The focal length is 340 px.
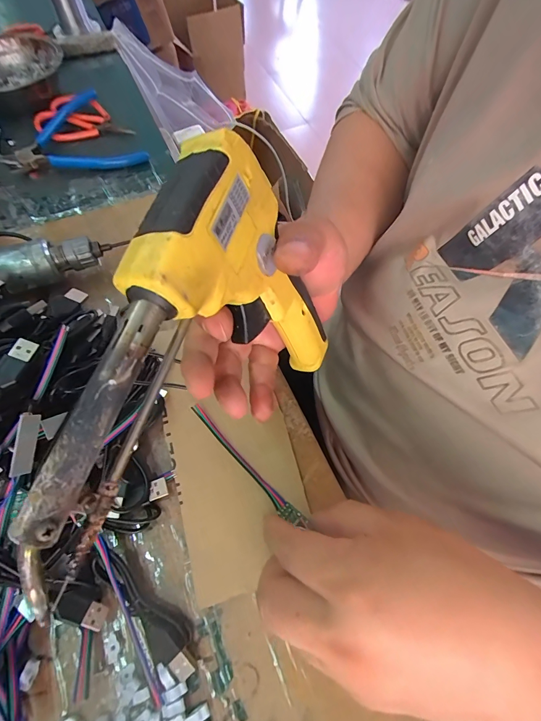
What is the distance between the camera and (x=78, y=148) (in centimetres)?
41.7

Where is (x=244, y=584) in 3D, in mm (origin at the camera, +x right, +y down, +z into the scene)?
(-16, 139, 207)

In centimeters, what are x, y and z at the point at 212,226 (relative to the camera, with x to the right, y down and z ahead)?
(-2.3, -5.3, 13.7)

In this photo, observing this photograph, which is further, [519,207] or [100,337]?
[100,337]

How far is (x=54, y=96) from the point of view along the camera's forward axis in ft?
1.38

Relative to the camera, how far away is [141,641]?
0.646 ft

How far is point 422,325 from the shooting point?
24.9 centimetres

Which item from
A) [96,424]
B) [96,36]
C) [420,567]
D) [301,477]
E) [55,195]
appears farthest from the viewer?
[96,36]

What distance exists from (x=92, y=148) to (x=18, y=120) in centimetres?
8.6

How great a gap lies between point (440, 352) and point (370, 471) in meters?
0.12

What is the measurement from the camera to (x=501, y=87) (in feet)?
0.64

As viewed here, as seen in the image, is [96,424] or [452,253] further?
[452,253]

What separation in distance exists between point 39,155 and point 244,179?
0.36 m

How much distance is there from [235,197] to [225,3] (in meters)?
1.77

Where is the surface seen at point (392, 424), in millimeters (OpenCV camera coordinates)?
(99, 52, 276)

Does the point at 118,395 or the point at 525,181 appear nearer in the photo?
the point at 118,395

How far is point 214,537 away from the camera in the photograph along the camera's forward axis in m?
0.22

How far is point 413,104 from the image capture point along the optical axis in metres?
0.28

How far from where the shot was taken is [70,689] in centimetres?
18.7

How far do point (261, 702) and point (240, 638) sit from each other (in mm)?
32

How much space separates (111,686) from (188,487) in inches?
4.42

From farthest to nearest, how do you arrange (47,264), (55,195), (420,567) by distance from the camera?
(55,195)
(47,264)
(420,567)

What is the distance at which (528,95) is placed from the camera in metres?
0.19
